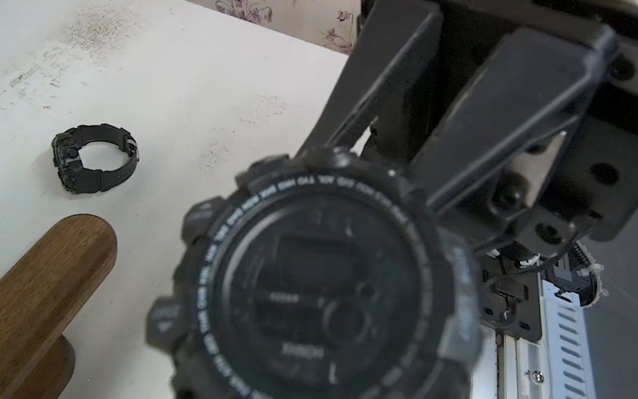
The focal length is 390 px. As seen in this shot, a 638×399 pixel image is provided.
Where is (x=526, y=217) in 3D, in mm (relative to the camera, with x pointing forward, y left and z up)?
(122, -61, -4)

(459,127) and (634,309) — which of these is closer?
(459,127)

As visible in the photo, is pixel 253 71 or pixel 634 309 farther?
pixel 253 71

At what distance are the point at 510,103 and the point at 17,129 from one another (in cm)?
51.5

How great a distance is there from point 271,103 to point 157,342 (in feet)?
1.59

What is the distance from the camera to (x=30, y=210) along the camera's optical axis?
375 millimetres

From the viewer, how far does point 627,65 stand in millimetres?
100

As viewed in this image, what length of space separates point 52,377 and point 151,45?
42.7cm

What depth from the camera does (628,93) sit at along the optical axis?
10.2 cm

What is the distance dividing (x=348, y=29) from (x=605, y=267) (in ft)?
1.59

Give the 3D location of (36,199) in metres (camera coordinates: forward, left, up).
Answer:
(0.382, 0.286, 0.001)

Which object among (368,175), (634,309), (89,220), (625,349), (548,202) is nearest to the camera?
(368,175)

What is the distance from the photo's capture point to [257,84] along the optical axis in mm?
541

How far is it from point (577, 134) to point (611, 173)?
1.7cm

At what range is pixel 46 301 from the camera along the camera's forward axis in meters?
0.25

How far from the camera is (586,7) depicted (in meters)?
0.10

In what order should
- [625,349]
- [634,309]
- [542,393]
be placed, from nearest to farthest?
[542,393] < [625,349] < [634,309]

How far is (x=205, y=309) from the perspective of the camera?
64 mm

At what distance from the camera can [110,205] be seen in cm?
39.5

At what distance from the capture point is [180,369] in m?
0.06

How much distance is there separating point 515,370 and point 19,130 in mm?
561

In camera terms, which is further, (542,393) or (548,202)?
(542,393)

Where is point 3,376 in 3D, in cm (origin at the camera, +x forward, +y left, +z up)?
(22.9, 18.6, -9.7)
